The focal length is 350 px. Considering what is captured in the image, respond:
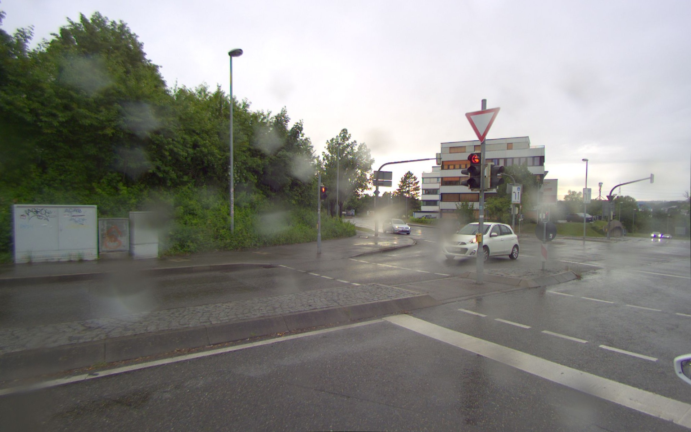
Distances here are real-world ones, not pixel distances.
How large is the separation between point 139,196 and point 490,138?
1333cm

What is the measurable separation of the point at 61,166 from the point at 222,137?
24.2 ft

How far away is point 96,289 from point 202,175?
331 inches

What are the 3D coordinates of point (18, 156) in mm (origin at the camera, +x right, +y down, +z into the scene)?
(-11161, -2031, 12017)

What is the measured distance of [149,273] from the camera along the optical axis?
354 inches

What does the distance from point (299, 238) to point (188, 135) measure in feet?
23.9

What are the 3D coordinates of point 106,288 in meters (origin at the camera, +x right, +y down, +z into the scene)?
(-7.21, 2.00, 10.57)

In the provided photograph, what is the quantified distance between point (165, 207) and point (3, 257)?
5175 mm

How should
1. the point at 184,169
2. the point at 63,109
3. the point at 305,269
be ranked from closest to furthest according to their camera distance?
the point at 305,269
the point at 63,109
the point at 184,169

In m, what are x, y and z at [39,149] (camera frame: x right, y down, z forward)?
(-10.76, -2.33, 12.37)

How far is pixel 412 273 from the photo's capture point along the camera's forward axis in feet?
31.6

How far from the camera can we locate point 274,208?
21.7 metres

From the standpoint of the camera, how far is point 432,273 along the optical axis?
9.65 meters

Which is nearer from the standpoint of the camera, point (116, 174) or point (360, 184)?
point (116, 174)

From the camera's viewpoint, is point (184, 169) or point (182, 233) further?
point (184, 169)

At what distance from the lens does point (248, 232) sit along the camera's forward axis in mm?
16089

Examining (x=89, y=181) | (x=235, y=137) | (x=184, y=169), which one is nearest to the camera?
(x=89, y=181)

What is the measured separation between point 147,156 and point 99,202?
2.54 m

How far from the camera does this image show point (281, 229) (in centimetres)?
1814

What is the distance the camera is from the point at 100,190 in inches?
505

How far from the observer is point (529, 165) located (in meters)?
65.4

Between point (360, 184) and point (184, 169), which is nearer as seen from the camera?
point (184, 169)

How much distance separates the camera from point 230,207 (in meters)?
15.2
